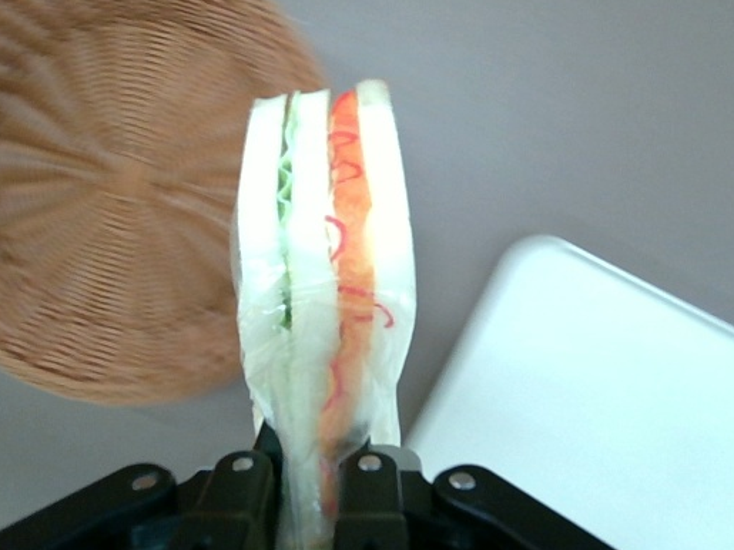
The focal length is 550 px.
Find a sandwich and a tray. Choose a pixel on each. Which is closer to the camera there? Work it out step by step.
Sandwich: pixel (325, 308), depth ≈ 14.1 cm
Tray: pixel (646, 393), depth ≈ 40.5 cm
Comparison: 14.1 < 40.5
Closer: sandwich
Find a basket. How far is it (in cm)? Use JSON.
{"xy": [61, 180], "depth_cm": 38.8}
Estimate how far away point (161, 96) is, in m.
0.381
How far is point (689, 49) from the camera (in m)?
0.386
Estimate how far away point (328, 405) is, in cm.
13.1
